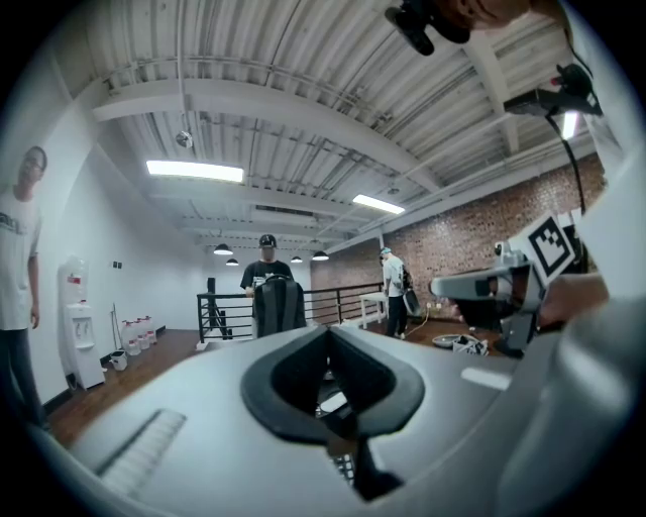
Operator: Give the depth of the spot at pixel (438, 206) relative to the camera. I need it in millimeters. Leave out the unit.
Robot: 2726
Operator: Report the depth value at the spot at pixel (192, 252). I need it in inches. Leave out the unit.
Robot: 150
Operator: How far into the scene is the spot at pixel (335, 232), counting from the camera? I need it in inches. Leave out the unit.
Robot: 193
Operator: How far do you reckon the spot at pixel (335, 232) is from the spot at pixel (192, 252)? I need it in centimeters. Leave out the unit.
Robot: 458
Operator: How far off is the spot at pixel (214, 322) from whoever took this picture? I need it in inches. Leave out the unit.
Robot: 108
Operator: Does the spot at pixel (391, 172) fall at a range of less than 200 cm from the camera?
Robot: No
